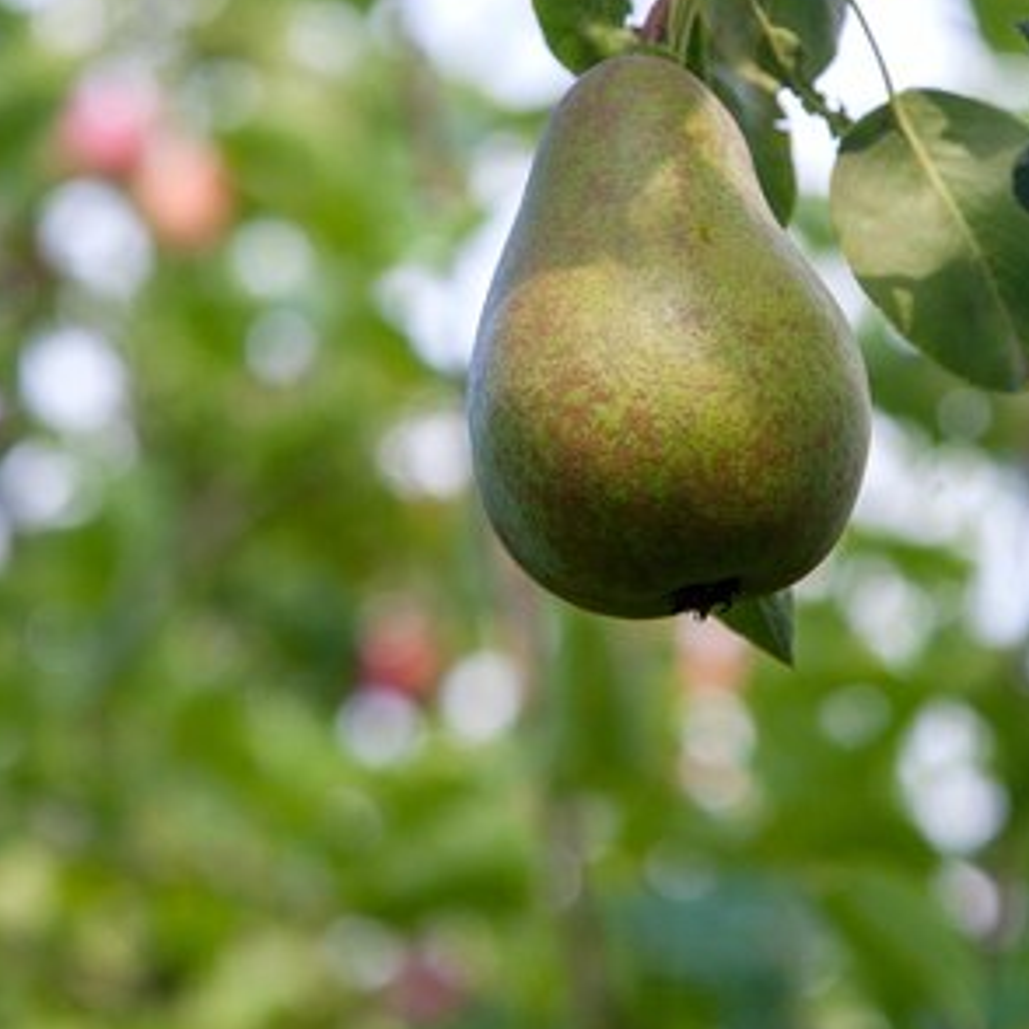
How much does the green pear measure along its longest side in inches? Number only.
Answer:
4
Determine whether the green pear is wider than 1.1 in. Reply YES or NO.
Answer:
YES
